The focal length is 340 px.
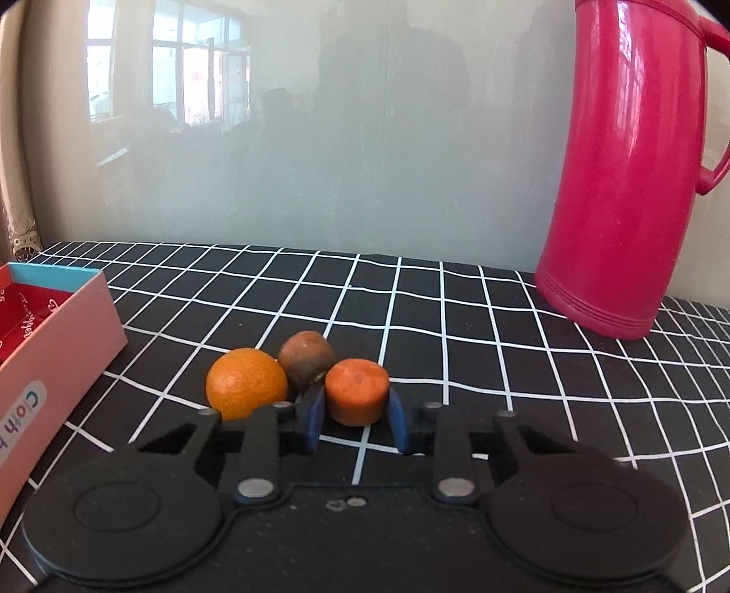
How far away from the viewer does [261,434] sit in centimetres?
7.8

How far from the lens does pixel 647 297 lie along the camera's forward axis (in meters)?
0.205

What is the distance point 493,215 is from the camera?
1.026 ft

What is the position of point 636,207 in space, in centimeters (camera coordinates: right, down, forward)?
(20.6, -7.6, 17.9)

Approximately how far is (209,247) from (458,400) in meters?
0.291

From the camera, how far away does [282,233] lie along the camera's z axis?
362mm

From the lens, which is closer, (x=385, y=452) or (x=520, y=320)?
(x=385, y=452)

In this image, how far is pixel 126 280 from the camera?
27.7cm

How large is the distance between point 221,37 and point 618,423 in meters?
0.480

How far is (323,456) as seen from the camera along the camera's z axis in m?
0.147

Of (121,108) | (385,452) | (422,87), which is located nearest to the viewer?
(385,452)

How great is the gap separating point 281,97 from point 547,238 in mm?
294

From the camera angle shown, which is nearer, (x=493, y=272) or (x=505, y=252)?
(x=493, y=272)

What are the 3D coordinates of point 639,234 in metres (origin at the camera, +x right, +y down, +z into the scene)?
(0.212, -0.057, 0.185)

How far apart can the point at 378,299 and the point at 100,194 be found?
1.442ft

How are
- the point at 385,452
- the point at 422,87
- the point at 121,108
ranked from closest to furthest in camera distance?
the point at 385,452 < the point at 422,87 < the point at 121,108

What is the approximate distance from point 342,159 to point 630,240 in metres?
0.269

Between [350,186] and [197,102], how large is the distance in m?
0.203

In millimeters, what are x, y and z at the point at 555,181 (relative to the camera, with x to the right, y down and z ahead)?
(198, -129, 281)

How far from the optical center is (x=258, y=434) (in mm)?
77

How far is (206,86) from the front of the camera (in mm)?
283

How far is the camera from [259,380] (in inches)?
5.70
